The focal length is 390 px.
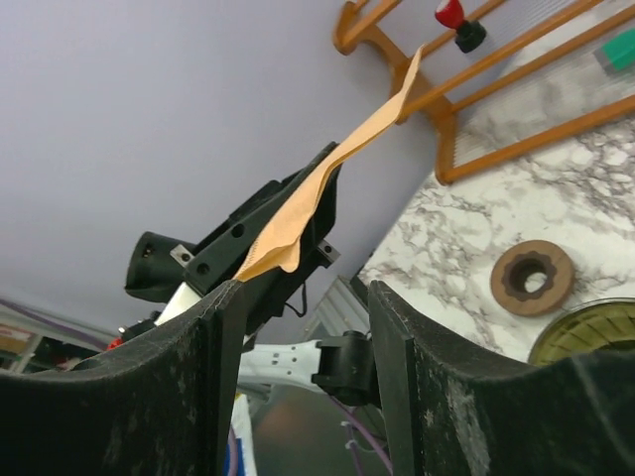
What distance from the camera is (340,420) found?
0.647m

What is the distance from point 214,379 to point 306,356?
1.431 ft

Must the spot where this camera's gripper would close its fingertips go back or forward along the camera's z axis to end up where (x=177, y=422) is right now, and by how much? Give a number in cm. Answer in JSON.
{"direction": "back", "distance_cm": 6.8}

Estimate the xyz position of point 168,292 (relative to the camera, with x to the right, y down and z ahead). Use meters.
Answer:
(-0.125, 0.042, 0.317)

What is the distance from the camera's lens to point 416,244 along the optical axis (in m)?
0.700

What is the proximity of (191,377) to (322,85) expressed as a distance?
65.4 centimetres

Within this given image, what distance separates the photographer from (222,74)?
61.1 cm

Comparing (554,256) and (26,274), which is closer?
(554,256)

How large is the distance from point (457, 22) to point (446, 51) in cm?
9.3

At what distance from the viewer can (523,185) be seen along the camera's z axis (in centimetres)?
57.6

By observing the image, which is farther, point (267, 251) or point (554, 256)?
point (554, 256)

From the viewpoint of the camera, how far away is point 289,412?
0.766 meters

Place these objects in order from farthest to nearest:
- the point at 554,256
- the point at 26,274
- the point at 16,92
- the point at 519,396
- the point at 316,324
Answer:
the point at 316,324 → the point at 26,274 → the point at 16,92 → the point at 554,256 → the point at 519,396

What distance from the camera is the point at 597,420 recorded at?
0.031m

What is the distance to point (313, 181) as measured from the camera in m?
0.170

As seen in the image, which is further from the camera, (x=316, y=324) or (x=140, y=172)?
(x=316, y=324)

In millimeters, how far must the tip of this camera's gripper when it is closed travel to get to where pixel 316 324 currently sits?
695

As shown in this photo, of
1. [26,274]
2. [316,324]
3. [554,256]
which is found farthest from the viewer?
[316,324]

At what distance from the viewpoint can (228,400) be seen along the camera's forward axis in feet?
0.402

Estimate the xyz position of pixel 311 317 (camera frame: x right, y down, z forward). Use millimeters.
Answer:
(-21, 169, 853)

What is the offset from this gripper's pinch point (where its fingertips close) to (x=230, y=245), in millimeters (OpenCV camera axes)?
(-51, -17, 98)

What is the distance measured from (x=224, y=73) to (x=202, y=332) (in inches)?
23.66

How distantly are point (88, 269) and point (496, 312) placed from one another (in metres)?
0.645

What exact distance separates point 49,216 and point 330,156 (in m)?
0.610

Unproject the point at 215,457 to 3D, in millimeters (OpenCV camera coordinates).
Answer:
(-29, 60, 107)

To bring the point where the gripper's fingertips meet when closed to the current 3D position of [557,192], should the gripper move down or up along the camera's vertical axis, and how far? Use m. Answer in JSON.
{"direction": "up", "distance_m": 0.085}

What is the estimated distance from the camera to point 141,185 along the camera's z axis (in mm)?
632
